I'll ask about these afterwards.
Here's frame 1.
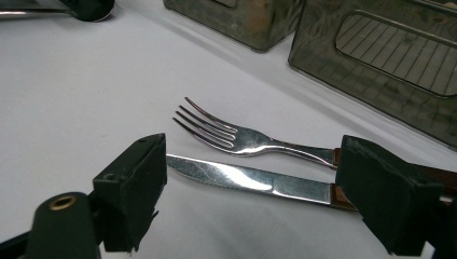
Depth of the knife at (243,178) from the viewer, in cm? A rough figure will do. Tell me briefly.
Close to 14 cm.
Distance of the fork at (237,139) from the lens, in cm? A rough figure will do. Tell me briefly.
Close to 16 cm.
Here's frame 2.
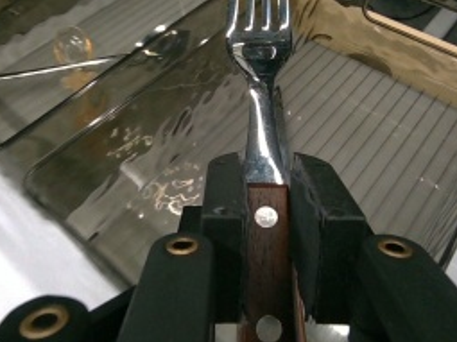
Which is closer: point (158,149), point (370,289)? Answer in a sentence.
Point (370,289) is nearer.
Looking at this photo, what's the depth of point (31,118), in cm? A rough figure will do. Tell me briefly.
Approximately 28 cm.
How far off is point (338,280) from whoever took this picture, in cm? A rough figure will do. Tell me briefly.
About 7 cm.
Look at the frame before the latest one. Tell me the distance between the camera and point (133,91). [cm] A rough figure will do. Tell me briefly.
Close to 19 cm.
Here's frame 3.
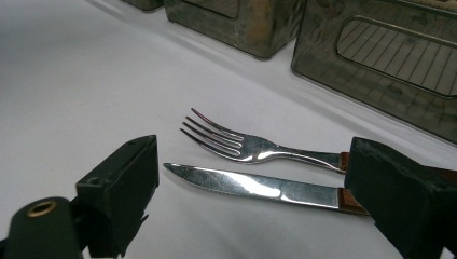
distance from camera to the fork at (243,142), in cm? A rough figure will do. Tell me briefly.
Looks like 16 cm.
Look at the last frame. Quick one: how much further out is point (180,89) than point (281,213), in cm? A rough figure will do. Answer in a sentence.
Point (180,89) sits 7 cm further back.
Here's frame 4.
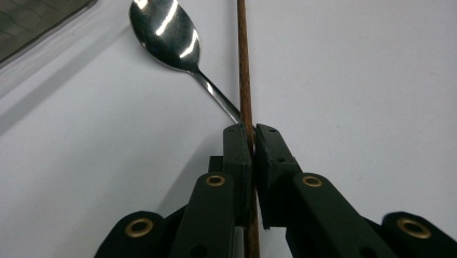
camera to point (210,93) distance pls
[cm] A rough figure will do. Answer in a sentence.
That's 14 cm.
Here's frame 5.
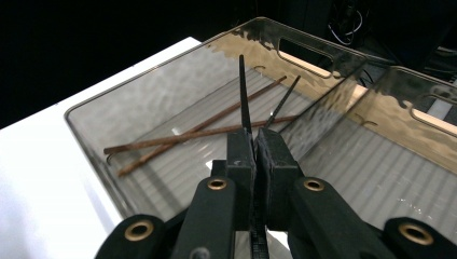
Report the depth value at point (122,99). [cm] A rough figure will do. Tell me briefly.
Estimated at 24 cm.
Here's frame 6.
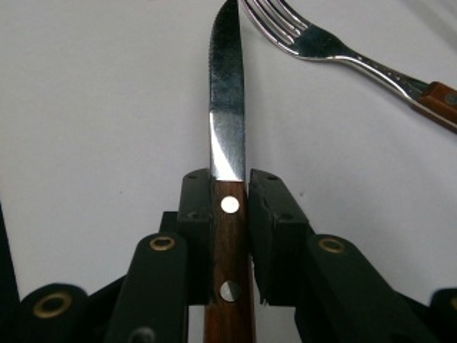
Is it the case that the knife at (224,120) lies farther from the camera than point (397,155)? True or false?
False.
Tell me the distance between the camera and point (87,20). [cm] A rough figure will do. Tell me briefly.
18 cm.
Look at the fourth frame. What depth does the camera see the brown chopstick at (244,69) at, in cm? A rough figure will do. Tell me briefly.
14 cm, roughly.
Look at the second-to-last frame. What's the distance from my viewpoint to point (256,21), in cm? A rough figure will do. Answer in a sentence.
I'd estimate 32 cm.
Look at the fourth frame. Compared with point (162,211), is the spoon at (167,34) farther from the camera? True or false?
True.
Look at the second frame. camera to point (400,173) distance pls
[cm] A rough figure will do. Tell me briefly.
25 cm.
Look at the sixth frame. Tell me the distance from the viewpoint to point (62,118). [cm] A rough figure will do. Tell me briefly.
Roughly 15 cm from the viewpoint.
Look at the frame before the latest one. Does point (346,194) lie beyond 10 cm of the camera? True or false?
True.
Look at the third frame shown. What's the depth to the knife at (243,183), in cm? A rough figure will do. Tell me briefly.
Roughly 14 cm from the viewpoint.
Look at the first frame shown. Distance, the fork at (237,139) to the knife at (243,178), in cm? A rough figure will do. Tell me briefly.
Roughly 3 cm in a straight line.
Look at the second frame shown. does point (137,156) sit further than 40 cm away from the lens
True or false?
False.
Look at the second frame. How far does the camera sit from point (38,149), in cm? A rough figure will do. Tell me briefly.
19 cm, roughly.
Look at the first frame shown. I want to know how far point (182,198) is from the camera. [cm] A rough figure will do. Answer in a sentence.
It's about 13 cm away.
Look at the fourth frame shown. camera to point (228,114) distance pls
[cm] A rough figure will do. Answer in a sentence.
It's about 13 cm away.
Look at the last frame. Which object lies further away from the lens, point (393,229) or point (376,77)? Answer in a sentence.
The farther one is point (376,77).
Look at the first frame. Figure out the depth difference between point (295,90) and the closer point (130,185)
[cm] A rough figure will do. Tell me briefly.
About 13 cm further away.
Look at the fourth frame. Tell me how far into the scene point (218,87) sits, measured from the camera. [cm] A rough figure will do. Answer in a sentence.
It's about 14 cm away.
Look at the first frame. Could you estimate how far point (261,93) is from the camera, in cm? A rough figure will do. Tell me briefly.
Looks like 19 cm.
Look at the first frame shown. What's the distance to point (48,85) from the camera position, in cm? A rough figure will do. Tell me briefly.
Approximately 19 cm.
